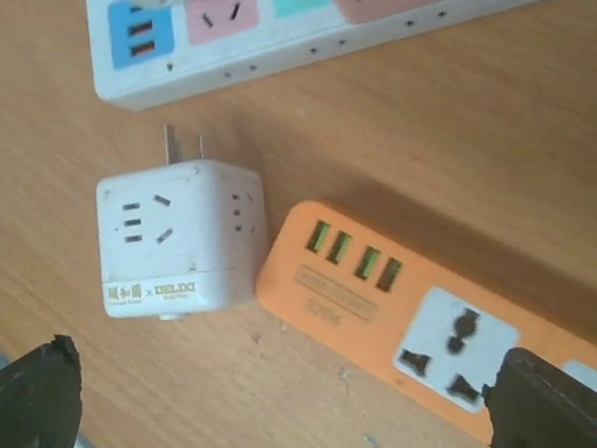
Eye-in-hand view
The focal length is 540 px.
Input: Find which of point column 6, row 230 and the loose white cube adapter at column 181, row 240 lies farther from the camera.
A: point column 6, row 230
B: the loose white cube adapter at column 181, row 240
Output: A
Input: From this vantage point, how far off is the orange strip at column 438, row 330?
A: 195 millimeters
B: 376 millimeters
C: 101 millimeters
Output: A
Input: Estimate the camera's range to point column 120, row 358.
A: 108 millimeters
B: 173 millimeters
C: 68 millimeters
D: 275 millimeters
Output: D
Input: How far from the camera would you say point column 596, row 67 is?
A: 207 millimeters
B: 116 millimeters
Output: A
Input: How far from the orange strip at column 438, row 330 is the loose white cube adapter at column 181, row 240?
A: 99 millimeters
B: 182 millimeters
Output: A
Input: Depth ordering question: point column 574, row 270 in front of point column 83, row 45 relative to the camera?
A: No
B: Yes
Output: B
